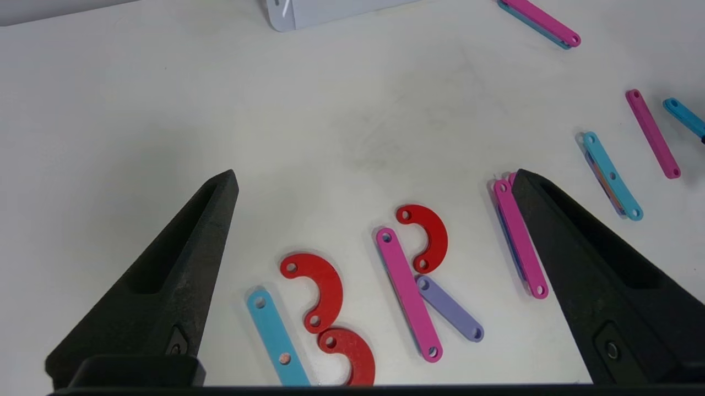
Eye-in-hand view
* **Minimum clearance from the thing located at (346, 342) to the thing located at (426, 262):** 8.4 cm
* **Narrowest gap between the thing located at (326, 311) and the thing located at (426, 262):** 7.5 cm
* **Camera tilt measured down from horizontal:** 71 deg
